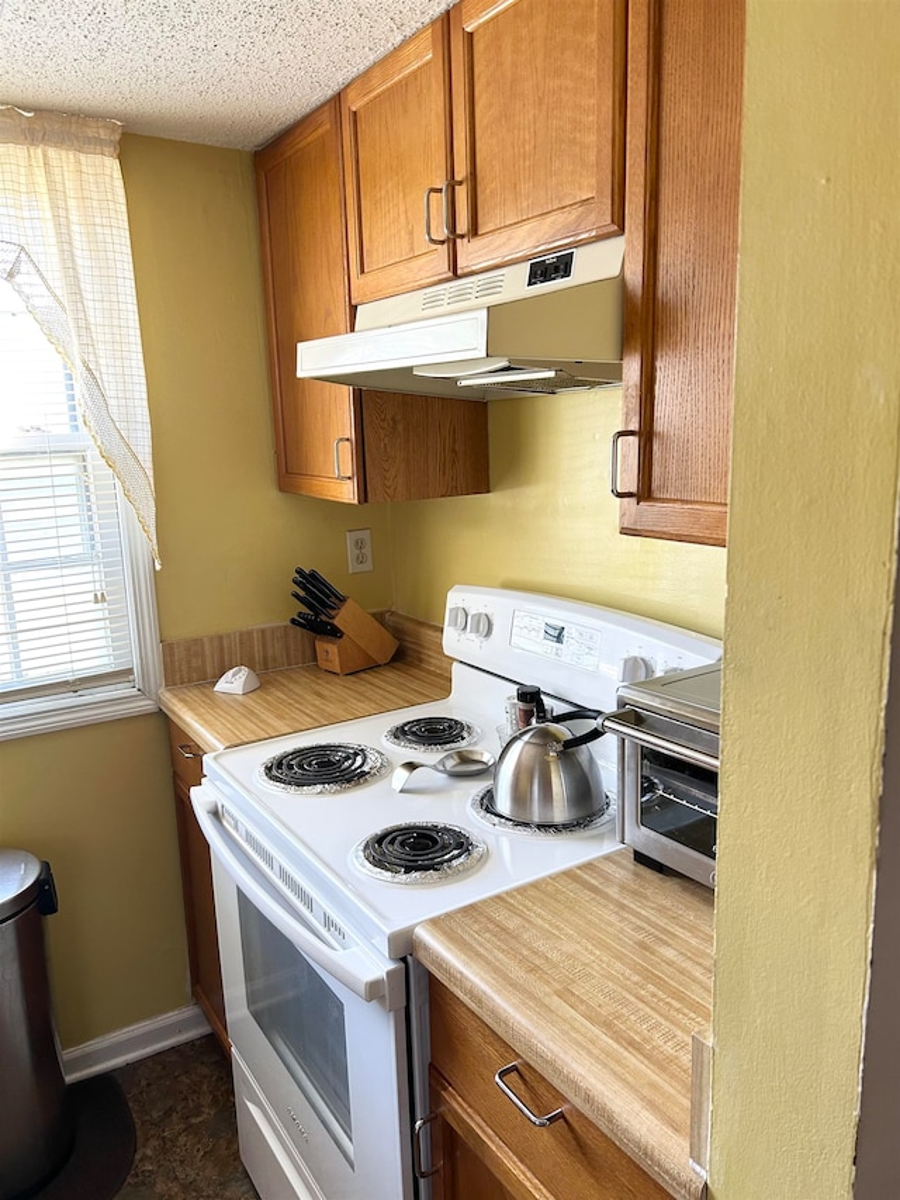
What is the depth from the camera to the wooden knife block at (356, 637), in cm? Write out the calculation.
Edges: (372, 615), (324, 671)
Real size parallel to the image plane ≈ 19.8 cm
Size in the image = √((372 - 324)² + (671 - 615)²) = 74 px
Focal length ≈ 890 px
Distance from the camera = focal length · real size / size in the image = 890 · 19.8 / 74 = 238.1 cm
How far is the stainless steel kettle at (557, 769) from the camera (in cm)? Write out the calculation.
Edges: (560, 714), (560, 827)
Real size parallel to the image plane ≈ 18.5 cm
Size in the image = 827 - 714 = 113 px
Distance from the camera = focal length · real size / size in the image = 890 · 18.5 / 113 = 145.7 cm
